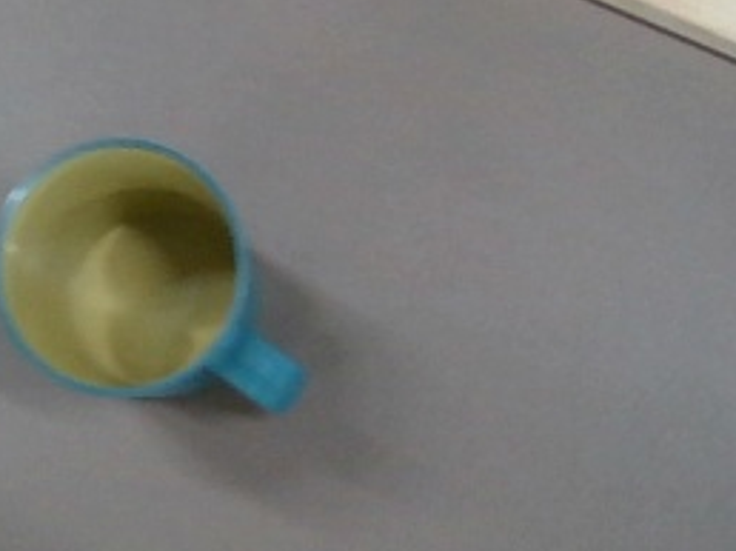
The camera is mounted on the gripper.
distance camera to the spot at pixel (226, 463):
43 cm
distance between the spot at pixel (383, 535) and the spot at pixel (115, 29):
23 cm
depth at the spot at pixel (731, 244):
45 cm
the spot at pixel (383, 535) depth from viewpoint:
43 cm
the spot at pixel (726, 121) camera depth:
46 cm
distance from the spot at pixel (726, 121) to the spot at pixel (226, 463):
24 cm
